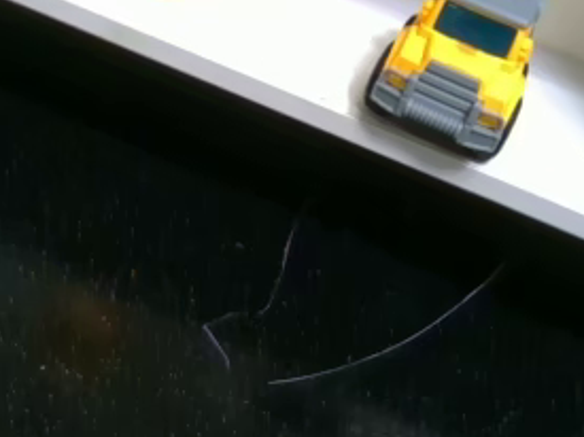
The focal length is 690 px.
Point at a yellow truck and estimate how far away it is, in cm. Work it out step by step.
Position in the image: (449, 75)
Opposite edges: (413, 18), (527, 74)
Apparent size = √((527 - 413)² + (74 - 18)²) = 127 px
True size ≈ 5.3 cm
Distance = focal length · true size / apparent size = 690 · 5.3 / 127 = 28.8 cm
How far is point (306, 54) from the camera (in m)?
0.345
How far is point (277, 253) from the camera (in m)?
0.365
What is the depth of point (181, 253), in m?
0.344
